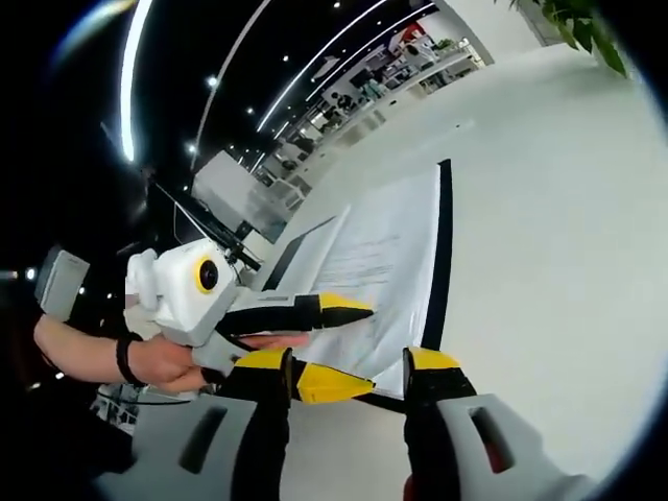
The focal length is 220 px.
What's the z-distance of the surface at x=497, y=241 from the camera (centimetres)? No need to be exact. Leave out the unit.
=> 15
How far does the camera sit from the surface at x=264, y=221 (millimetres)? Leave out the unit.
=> 4298
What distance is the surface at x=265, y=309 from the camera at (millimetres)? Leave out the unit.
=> 184
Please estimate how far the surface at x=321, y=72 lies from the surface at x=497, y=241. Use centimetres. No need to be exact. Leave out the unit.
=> 609
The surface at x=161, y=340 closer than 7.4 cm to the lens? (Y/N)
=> N
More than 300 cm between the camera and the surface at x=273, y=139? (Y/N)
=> Y
